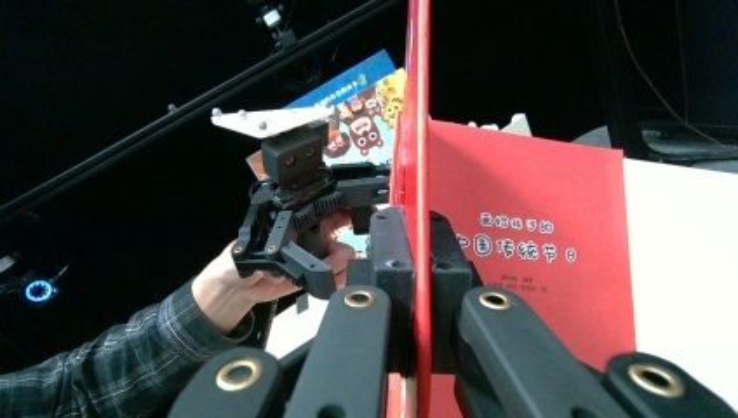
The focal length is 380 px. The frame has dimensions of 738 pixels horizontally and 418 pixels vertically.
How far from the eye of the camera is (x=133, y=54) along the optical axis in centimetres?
95.4

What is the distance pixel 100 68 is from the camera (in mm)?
945

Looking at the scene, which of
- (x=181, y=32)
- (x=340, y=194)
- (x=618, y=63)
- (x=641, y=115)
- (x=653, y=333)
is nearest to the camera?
(x=340, y=194)

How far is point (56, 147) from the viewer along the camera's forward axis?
0.972 metres

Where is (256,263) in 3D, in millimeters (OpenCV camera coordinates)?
(-70, 35, 238)

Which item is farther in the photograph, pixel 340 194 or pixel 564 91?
pixel 564 91

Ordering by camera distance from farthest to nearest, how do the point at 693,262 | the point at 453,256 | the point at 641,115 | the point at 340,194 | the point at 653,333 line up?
the point at 641,115
the point at 693,262
the point at 653,333
the point at 340,194
the point at 453,256

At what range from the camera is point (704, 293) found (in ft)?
1.085

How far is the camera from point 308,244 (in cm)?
30.1

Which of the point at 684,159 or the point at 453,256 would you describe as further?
the point at 684,159

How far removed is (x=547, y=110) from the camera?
1.388 metres

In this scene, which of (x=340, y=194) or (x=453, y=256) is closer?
(x=453, y=256)

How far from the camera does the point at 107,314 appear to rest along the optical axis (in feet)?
3.734

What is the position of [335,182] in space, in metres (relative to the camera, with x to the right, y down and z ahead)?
(-0.026, -0.021, 0.298)

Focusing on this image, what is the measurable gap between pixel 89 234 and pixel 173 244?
0.703 ft

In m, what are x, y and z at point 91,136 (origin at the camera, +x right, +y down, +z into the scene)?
(-0.728, -0.189, 0.986)

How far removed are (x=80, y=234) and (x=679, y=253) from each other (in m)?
1.299

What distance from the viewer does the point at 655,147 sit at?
4.736 ft

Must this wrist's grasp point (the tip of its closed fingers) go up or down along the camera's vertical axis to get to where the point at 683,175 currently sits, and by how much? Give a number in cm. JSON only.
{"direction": "up", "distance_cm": 4.8}

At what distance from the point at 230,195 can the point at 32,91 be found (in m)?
0.524

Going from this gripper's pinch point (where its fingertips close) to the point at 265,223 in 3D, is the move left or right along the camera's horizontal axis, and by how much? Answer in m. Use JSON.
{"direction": "left", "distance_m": 0.083}

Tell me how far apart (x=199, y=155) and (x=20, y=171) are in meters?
0.435

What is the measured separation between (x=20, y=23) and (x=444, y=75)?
1123mm

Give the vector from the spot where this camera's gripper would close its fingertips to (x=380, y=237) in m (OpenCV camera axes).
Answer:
(-0.006, 0.000, -0.021)

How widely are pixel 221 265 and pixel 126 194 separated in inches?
35.23

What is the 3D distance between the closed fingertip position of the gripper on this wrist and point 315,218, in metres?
0.183

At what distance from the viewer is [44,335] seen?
1103 millimetres
